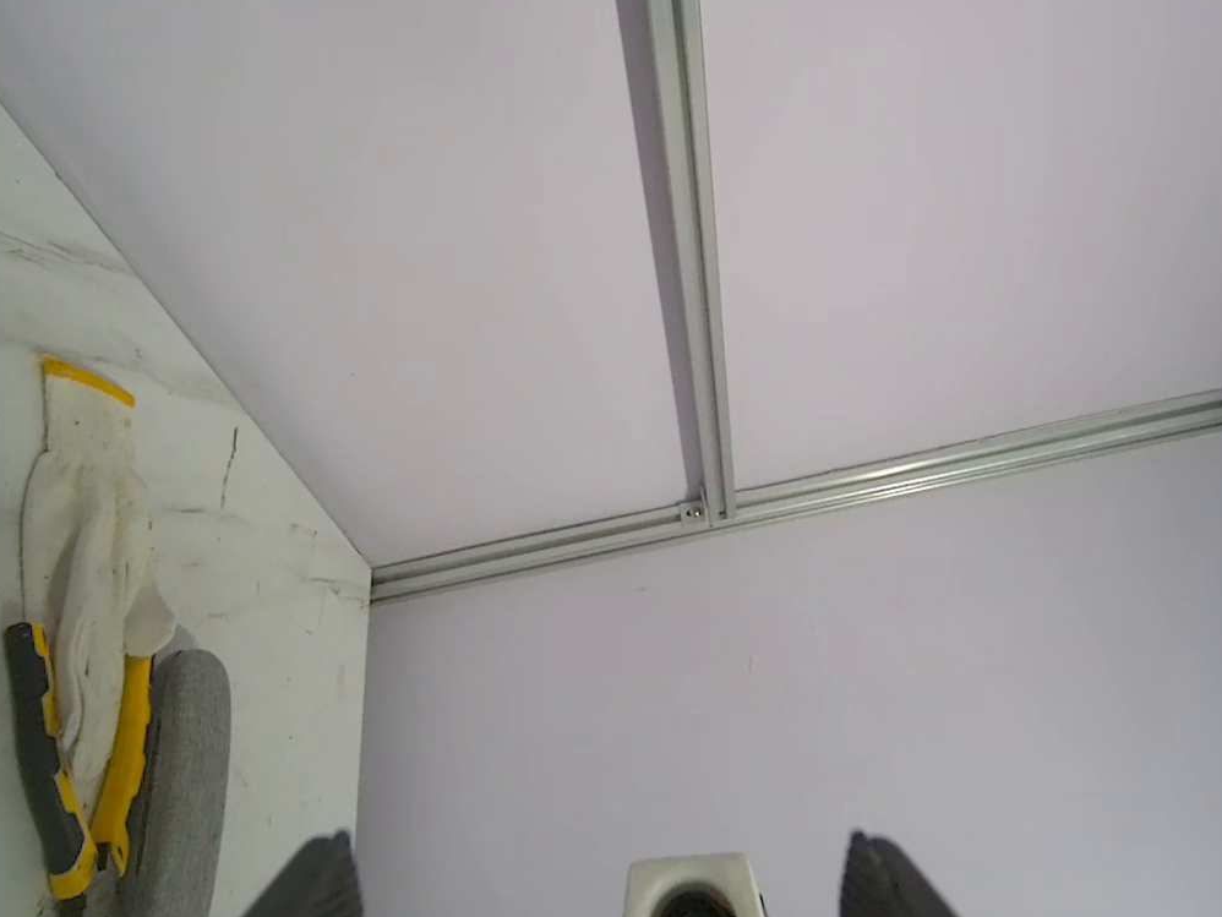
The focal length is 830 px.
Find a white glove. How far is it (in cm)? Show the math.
Pixel: (88, 590)
Edges: (22, 596), (151, 572)
Size in the image = sqrt((151 - 22)^2 + (596 - 572)^2) = 131 px
Physical size: about 7.3 cm
Depth = focal length * physical size / size in the image = 830 * 7.3 / 131 = 46.3 cm
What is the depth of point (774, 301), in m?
0.684
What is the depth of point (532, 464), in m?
0.825
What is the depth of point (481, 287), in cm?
64.3
